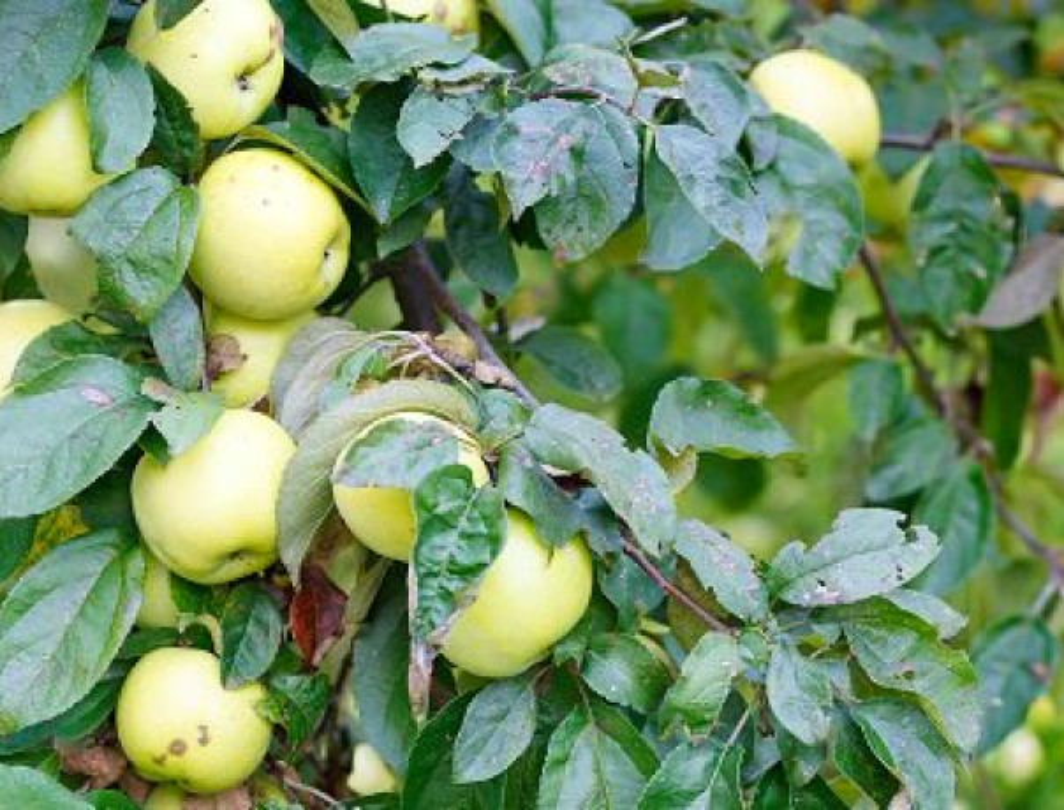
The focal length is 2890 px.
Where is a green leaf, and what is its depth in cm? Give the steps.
Position in the image: (451, 544)
Edge pixels: (430, 640), (467, 469)
Size in pixels = sqrt((467 - 430)^2 + (640 - 469)^2) = 175 px
Real size: about 6.9 cm
Distance = focal length * real size / size in pixels = 2890 * 6.9 / 175 = 113.9 cm
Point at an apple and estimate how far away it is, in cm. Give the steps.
Position in the image: (215, 500)
Edge pixels: (169, 569), (270, 419)
Size in pixels = sqrt((270 - 169)^2 + (569 - 419)^2) = 181 px
Real size: about 7.7 cm
Distance = focal length * real size / size in pixels = 2890 * 7.7 / 181 = 122.9 cm
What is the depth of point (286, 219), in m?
1.289
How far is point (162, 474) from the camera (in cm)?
124.9
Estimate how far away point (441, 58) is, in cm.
129.6
